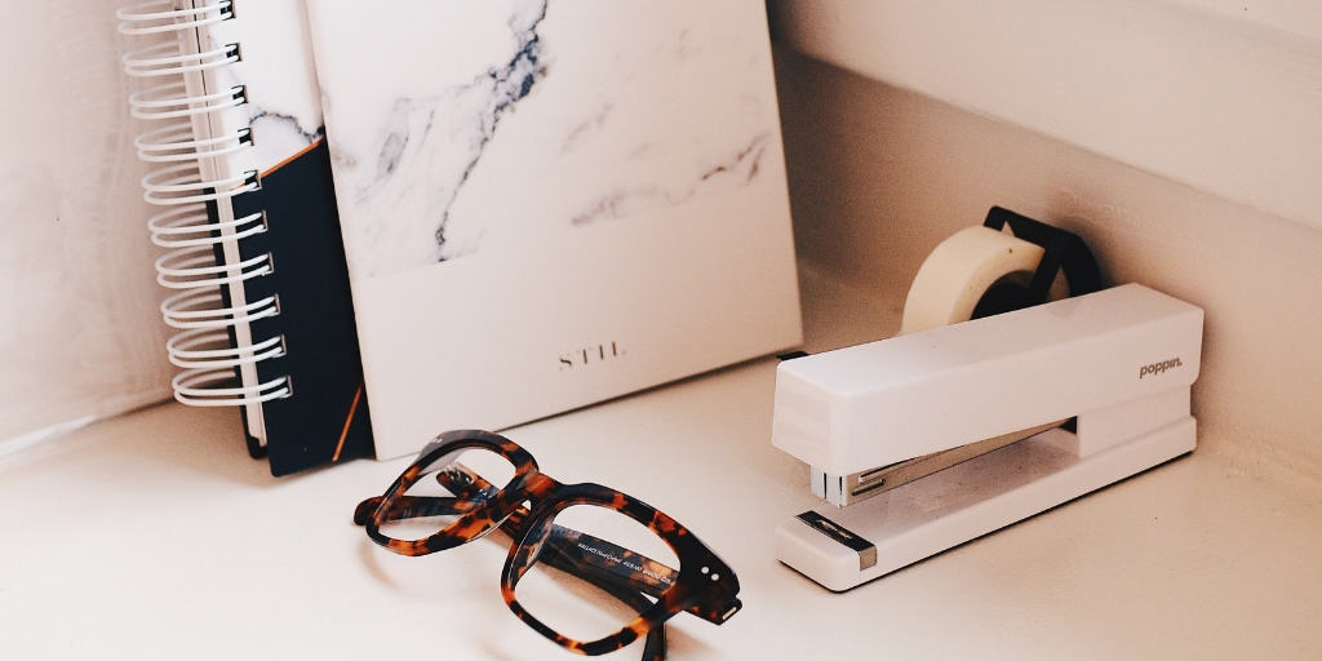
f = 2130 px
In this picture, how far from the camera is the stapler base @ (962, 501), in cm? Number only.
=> 63.2
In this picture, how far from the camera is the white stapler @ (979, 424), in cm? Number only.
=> 61.9
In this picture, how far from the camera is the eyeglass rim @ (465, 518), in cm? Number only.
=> 62.3
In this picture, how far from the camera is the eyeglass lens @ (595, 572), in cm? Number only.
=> 61.5
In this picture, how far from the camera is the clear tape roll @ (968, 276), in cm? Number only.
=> 67.0
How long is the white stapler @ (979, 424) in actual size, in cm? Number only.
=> 13.7
